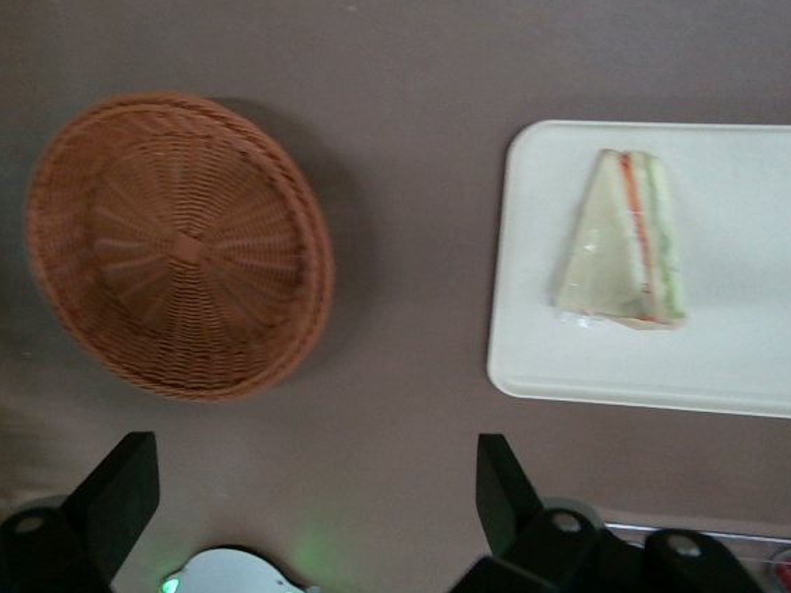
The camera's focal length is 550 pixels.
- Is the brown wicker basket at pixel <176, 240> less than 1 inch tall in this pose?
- no
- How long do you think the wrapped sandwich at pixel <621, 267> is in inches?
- 5.6 inches end to end.
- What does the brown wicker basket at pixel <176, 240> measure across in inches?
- About 11.4 inches across.
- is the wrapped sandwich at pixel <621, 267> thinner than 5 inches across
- yes
